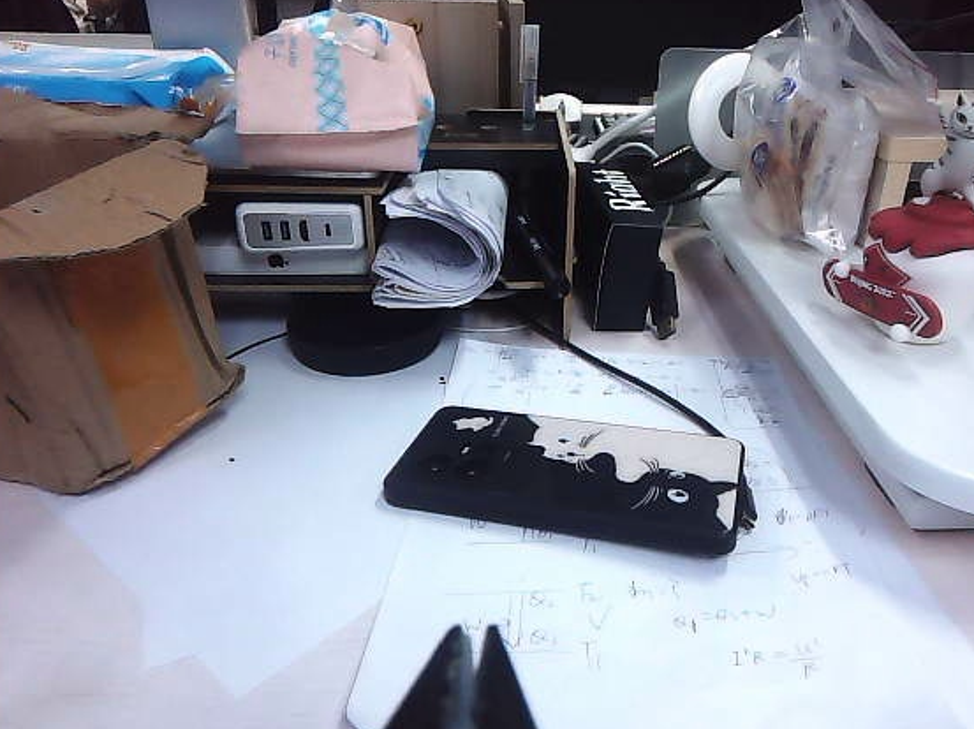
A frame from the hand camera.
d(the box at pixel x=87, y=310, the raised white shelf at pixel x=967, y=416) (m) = 0.400
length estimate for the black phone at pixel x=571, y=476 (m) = 0.172
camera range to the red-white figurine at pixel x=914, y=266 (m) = 0.386
